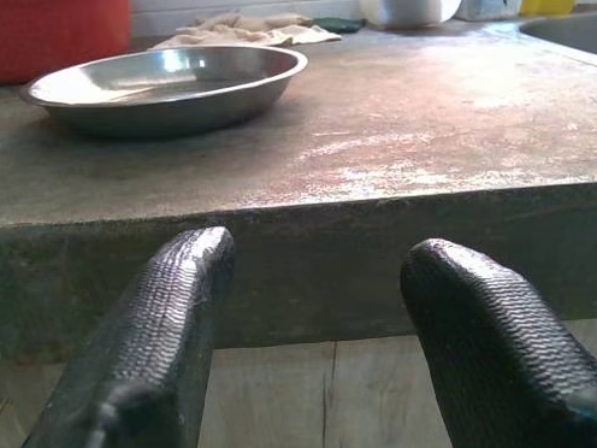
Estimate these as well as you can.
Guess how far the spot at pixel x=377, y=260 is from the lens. 21.7 centimetres
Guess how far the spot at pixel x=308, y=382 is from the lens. 29.1 centimetres
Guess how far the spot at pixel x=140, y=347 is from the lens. 6.1 centimetres
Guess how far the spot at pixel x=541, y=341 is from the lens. 6.5 centimetres
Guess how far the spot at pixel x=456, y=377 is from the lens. 7.9 centimetres
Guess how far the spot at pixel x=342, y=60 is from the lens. 47.2 centimetres
